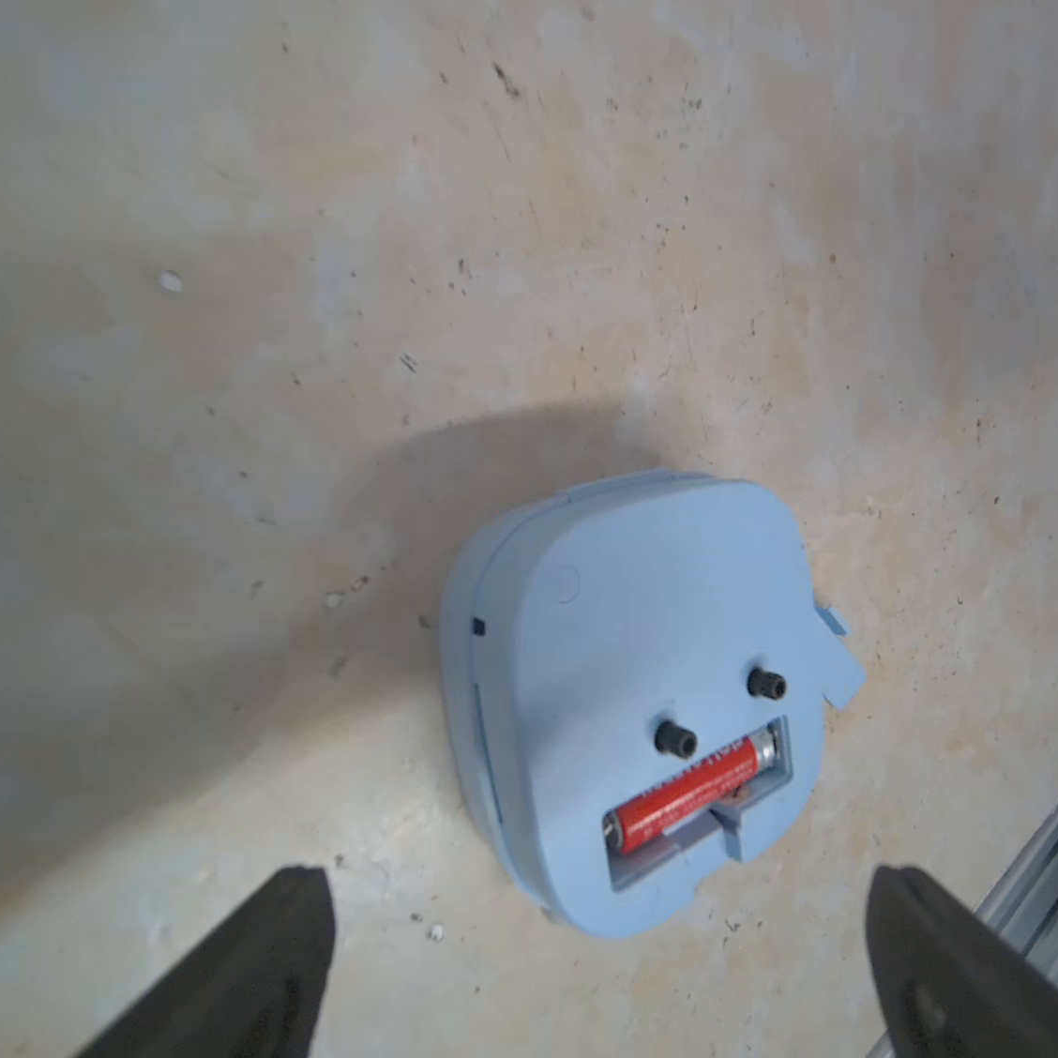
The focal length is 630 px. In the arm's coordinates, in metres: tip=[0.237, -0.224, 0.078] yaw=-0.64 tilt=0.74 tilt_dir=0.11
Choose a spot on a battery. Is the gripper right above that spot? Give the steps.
Battery: at (696, 796)
Spot straight below the gripper: (428, 758)
Gap right in the picture: about 0.050 m
Gap up in the picture: about -0.007 m
Picture right, in the arm's axes = (cos(yaw), sin(yaw)) = (cos(-0.64), sin(-0.64)) = (0.802, -0.597)
Picture up, in the arm's axes = (-sin(yaw), cos(yaw)) = (0.597, 0.802)
Move = gap right * picture right + gap up * picture up = 0.050 * (0.802, -0.597) + (-0.007) * (0.597, 0.802) = (0.036, -0.035) m
Target = tip + move = (0.237, -0.224) + (0.036, -0.035) = (0.273, -0.259) m
Length of the move = sqrt(0.036^2 + (-0.035)^2) = 0.050 m
Lined up (within 0.02 m)? 0.050 >= 0.02, so no
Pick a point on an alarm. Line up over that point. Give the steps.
Alarm: at (642, 615)
Spot straight below the gripper: (428, 758)
Gap right in the picture: about 0.033 m
Gap up in the picture: about 0.032 m
Picture right, in the arm's axes = (cos(yaw), sin(yaw)) = (cos(-0.64), sin(-0.64)) = (0.802, -0.597)
Picture up, in the arm's axes = (-sin(yaw), cos(yaw)) = (0.597, 0.802)
Move = gap right * picture right + gap up * picture up = 0.033 * (0.802, -0.597) + 0.032 * (0.597, 0.802) = (0.046, 0.006) m
Target = tip + move = (0.237, -0.224) + (0.046, 0.006) = (0.283, -0.218) m
Length of the move = sqrt(0.046^2 + 0.006^2) = 0.046 m
Lined up before the move (within 0.02 m)? 0.046 >= 0.02, so no
